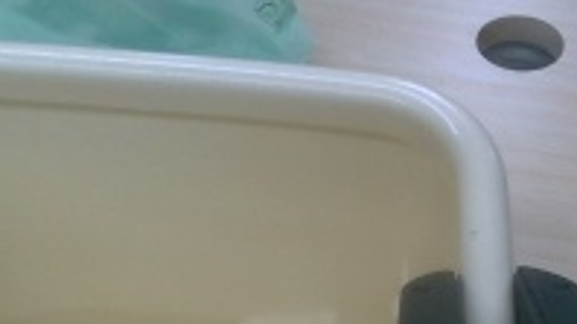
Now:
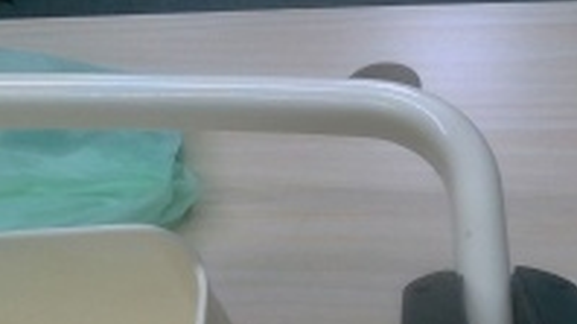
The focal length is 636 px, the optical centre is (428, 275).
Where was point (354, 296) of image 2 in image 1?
hidden
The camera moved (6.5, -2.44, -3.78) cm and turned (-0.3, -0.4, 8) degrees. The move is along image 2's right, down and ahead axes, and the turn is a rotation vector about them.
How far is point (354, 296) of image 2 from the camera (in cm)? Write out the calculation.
Same point in image 1: hidden, so can't triangulate
Depth ~ 32.0 cm
